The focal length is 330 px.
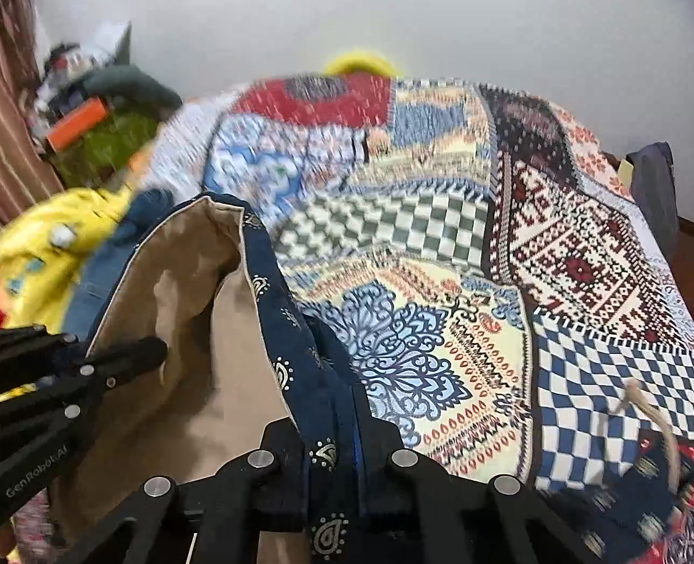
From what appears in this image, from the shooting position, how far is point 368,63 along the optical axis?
100.0 centimetres

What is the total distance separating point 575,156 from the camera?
374 millimetres

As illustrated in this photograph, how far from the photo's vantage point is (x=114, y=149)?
107.9 centimetres

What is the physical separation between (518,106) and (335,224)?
36.0 cm

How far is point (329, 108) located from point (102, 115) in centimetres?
112.7

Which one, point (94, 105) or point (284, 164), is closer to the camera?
point (284, 164)

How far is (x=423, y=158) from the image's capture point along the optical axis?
346 millimetres

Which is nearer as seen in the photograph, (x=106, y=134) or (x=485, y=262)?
(x=485, y=262)

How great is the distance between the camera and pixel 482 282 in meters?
0.242

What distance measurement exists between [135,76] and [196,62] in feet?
0.897

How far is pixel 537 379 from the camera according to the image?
0.173m

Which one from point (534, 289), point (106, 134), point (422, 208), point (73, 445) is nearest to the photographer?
point (73, 445)

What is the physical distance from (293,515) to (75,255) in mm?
461

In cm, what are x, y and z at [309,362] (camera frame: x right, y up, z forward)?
(-1.1, -2.5, 9.9)

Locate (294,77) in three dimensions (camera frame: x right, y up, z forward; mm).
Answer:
(-84, 359, 494)

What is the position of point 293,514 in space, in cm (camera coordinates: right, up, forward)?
(-1.1, -5.1, 5.9)

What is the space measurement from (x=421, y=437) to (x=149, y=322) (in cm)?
15.4

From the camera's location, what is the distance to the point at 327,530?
6.4 cm

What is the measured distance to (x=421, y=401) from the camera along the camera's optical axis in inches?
6.46

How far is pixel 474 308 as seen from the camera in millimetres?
207

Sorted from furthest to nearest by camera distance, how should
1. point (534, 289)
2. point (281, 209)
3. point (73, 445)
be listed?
point (281, 209) > point (534, 289) > point (73, 445)

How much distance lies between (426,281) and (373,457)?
0.545 ft

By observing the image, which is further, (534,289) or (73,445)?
(534,289)
